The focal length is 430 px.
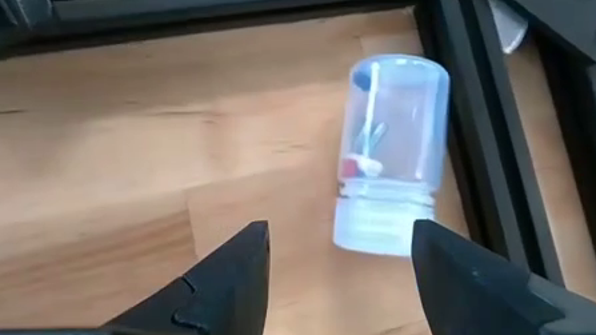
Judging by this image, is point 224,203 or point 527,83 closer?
point 224,203

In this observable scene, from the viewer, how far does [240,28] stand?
160 millimetres

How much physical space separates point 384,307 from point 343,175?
53 millimetres

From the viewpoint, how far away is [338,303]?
0.517 feet

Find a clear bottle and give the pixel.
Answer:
(392,150)

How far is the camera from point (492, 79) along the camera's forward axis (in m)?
0.157

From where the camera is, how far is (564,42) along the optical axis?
16.0cm

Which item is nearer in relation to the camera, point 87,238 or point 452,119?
point 87,238

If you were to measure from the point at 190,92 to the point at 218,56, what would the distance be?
17mm

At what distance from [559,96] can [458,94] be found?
0.056 meters

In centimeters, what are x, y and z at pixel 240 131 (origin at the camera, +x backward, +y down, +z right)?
(-15.6, -1.3, -2.1)

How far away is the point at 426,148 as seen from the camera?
144 millimetres

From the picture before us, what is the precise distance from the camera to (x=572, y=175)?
0.592 ft

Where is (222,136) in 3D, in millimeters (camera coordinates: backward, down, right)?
(-155, -11, -27)

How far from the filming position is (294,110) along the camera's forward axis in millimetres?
161

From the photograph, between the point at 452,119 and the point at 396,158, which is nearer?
the point at 396,158

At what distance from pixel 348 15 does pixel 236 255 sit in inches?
4.67

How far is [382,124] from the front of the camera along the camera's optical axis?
14.5 cm
